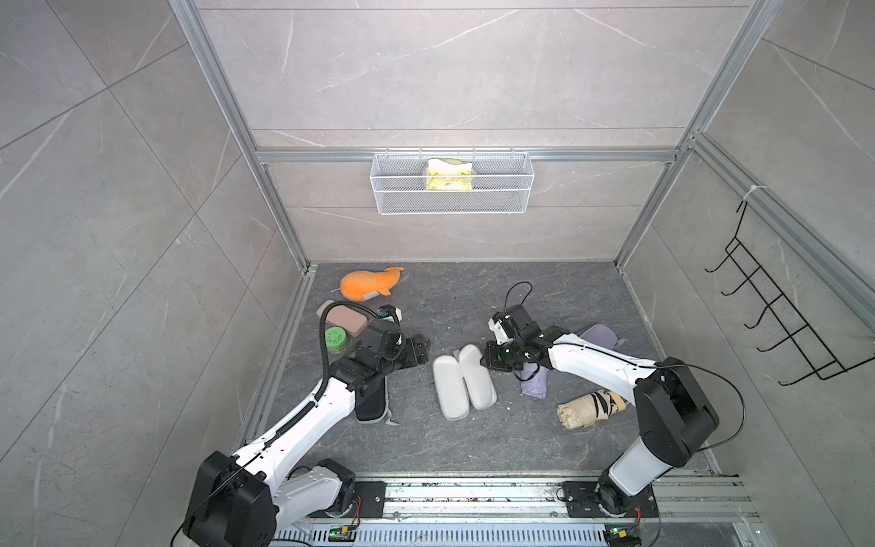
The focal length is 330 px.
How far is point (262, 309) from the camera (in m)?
1.01
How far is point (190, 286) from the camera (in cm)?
72.7
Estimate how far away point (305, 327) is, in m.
1.06
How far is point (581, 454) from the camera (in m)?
0.82
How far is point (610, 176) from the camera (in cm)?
100.2
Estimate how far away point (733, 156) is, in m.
0.79
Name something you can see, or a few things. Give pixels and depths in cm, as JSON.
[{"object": "yellow packet in basket", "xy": [443, 173], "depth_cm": 88.8}, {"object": "orange plush whale toy", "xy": [357, 286], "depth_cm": 109.1}, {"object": "black wire hook rack", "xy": [773, 302], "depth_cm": 69.0}]
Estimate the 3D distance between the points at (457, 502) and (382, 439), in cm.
23.1
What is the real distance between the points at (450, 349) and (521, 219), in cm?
50.2
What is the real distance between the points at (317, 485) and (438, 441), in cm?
32.9
